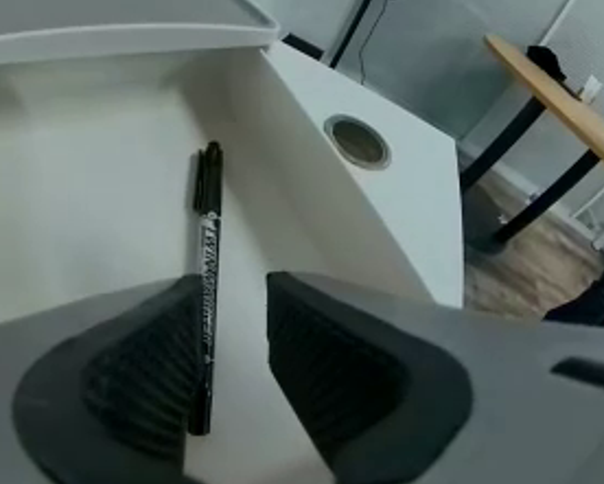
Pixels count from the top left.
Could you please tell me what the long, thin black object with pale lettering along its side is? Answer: A marker pen
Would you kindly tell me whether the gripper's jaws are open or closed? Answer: Open
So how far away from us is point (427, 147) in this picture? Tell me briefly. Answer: Estimated at 34.8cm.
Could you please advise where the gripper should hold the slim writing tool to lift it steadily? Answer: Around the middle of its barrel
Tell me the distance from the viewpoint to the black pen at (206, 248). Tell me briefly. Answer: Close to 16.0cm.
